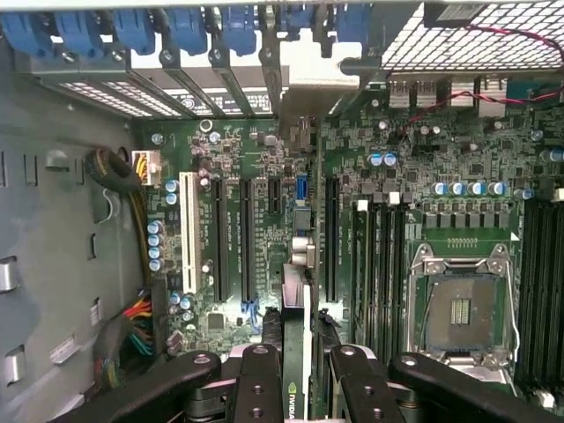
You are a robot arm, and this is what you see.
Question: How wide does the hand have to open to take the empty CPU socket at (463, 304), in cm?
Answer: 5.4 cm

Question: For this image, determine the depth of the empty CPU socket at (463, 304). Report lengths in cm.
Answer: 25.4 cm

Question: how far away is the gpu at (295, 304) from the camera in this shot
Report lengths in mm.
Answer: 133 mm

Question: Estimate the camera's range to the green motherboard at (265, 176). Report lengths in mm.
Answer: 251 mm

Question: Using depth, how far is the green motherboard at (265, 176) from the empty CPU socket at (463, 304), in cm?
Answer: 17.3 cm

